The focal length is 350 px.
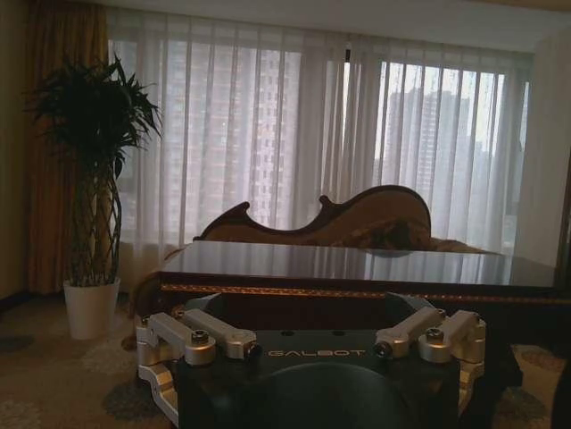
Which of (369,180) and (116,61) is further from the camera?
(369,180)

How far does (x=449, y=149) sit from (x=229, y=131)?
77.64 inches

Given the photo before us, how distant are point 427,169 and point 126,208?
2672 mm

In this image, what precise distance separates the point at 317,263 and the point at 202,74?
246.8 cm

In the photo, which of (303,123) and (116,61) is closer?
(116,61)

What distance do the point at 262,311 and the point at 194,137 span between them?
7.987 feet

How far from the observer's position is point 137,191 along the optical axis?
9.686 ft

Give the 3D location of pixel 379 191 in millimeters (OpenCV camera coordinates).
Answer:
(665, -193, 2513)

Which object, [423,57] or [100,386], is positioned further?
[423,57]

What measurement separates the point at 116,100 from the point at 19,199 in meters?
1.324

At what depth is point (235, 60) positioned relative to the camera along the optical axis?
2.918 metres

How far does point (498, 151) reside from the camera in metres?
3.226

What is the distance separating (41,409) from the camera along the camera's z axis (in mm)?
1547

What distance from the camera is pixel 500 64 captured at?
10.388 ft

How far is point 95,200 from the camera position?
227.4 centimetres

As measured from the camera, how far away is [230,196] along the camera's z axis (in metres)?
3.014

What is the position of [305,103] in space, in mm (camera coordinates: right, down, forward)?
(164, -989, 3014)

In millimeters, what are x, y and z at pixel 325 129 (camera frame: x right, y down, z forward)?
(336, -778, 3059)

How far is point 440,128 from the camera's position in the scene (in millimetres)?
3165

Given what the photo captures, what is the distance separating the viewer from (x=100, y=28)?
105.16 inches

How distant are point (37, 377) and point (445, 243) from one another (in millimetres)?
2427
